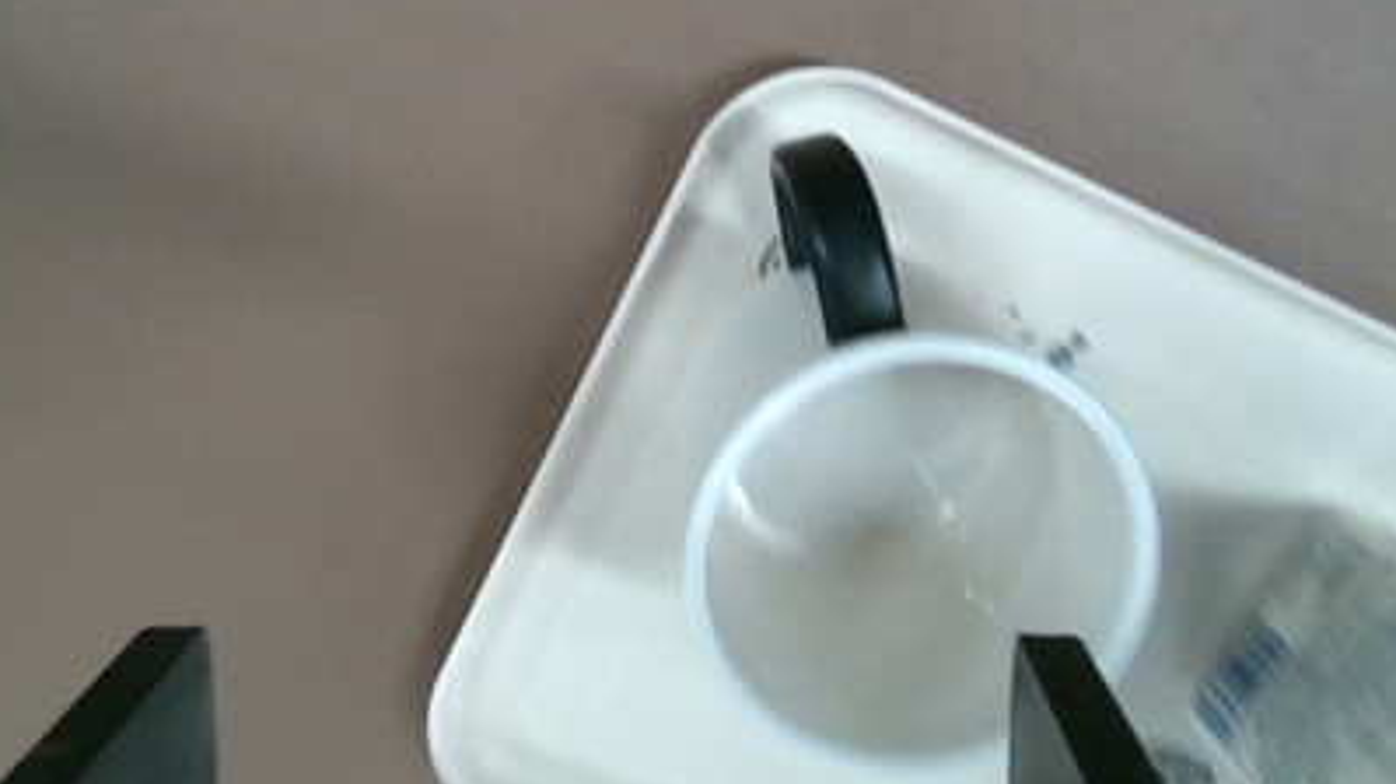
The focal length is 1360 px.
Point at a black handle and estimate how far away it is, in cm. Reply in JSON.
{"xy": [841, 236], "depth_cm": 26.3}
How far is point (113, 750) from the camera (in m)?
0.126
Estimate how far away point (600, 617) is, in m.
0.352
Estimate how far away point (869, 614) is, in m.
0.332
